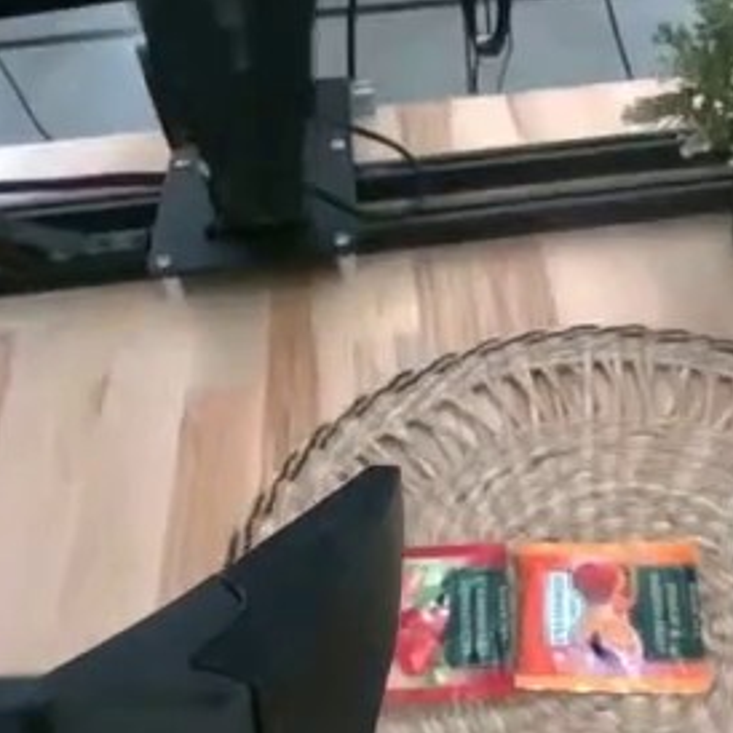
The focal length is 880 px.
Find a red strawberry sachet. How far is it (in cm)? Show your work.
Position in the image: (453, 608)
Opposite edges: (449, 547), (449, 699)
Apparent size = 699 - 547 = 152 px
Physical size: about 6.5 cm
Depth = focal length * physical size / apparent size = 880 * 6.5 / 152 = 37.6 cm
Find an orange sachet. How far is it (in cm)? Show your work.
Position in the image: (608, 595)
Opposite edges: (520, 616), (702, 616)
Apparent size = 702 - 520 = 182 px
Physical size: about 7.5 cm
Depth = focal length * physical size / apparent size = 880 * 7.5 / 182 = 36.3 cm
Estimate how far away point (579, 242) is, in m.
0.55
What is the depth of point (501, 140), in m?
0.62
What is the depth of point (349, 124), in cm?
59.6
